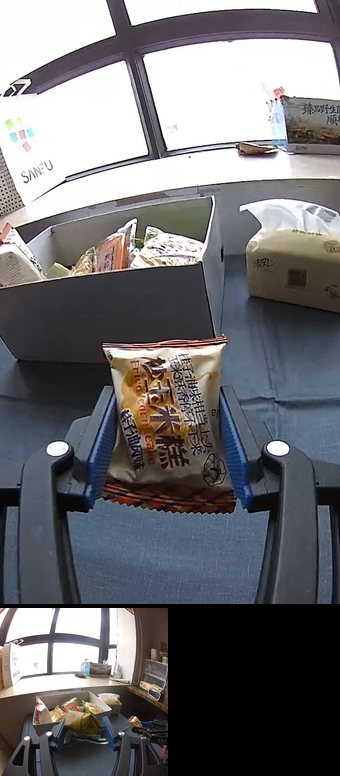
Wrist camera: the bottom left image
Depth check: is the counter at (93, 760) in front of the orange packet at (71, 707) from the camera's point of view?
yes
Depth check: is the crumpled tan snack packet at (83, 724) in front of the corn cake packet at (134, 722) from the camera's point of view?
yes
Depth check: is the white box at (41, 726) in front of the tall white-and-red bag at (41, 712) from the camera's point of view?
yes
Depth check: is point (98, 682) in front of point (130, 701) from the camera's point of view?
yes
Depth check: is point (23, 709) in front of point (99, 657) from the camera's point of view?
yes
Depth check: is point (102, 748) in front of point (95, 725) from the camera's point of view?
no
